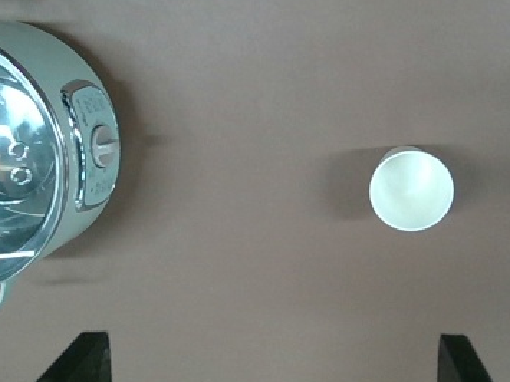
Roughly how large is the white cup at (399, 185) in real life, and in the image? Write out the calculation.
Physical size ~ 7.5 cm
Edges: (374, 172), (447, 209)
Size in the image = sqrt((447 - 374)**2 + (209 - 172)**2) = 82 px
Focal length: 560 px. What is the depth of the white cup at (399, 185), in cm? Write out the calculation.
Distance from the camera = focal length * physical size / size in the image = 560 * 7.5 / 82 = 51.2 cm
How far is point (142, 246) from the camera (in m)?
0.63
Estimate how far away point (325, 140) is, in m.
0.60
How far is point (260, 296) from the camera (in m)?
0.64
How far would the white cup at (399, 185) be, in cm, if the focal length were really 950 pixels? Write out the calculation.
Distance from the camera = focal length * physical size / size in the image = 950 * 7.5 / 82 = 86.9 cm
